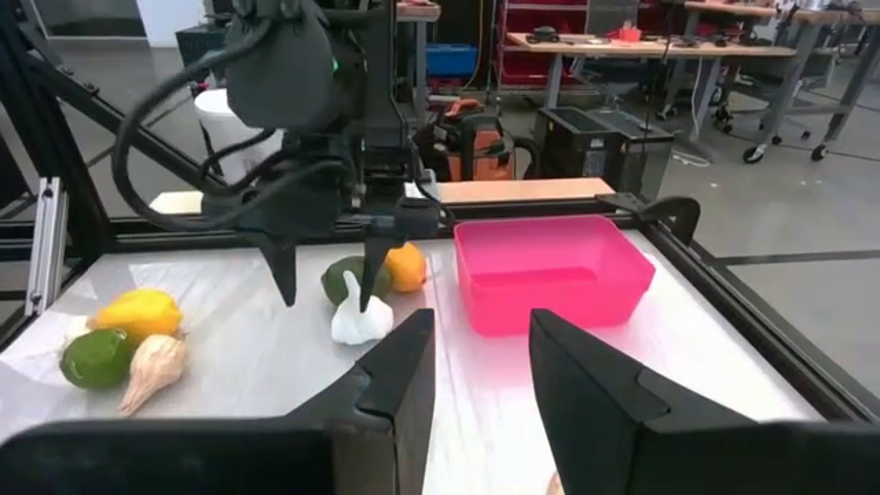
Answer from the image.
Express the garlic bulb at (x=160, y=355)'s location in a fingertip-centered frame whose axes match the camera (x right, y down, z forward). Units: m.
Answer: (-0.244, 0.068, 0.255)
